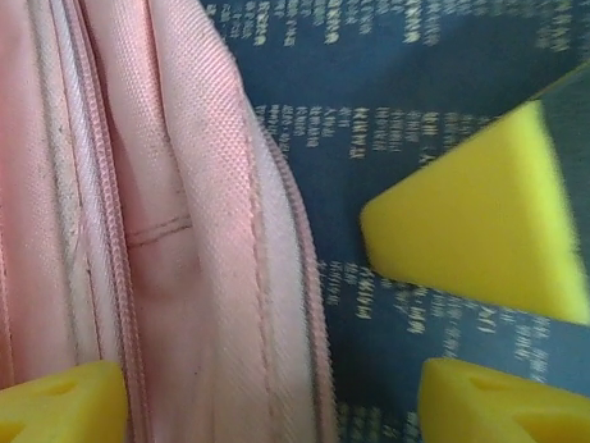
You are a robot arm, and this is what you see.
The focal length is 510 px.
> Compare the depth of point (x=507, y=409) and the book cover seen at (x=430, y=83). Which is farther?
It would be the book cover seen at (x=430, y=83).
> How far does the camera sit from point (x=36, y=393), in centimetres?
It's about 7.7 cm away.
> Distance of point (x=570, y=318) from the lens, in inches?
2.9 in or so.
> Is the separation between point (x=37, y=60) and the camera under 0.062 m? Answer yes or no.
no
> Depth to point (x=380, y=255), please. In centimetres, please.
Point (x=380, y=255) sits about 9.4 cm away.
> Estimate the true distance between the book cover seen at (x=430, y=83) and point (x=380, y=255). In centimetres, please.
3.4 cm
